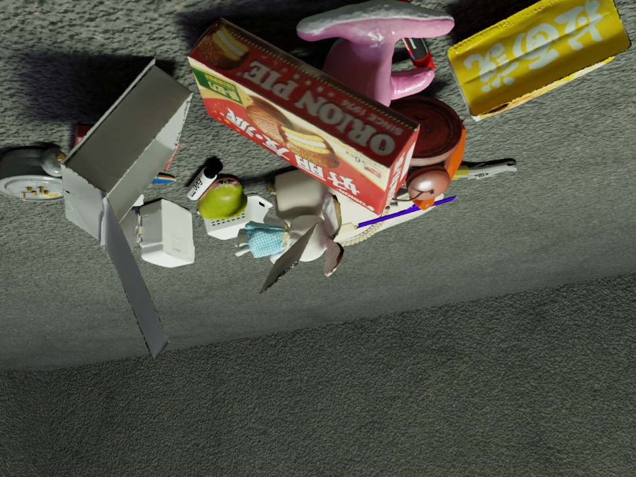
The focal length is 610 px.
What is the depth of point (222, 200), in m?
1.01
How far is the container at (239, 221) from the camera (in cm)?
115.0
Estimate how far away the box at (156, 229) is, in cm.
110.2
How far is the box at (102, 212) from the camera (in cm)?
67.7
